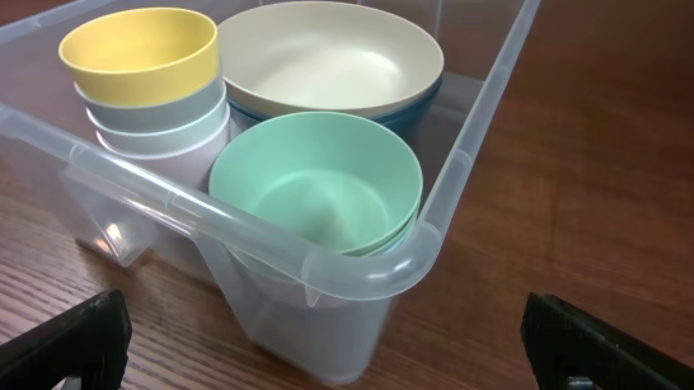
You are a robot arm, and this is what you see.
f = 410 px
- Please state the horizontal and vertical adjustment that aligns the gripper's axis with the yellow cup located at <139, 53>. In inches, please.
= left 4.5; up 1.1
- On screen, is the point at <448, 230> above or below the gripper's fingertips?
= above
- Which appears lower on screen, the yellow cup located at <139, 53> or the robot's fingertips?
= the robot's fingertips
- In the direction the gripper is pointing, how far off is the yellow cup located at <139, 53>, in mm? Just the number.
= 168
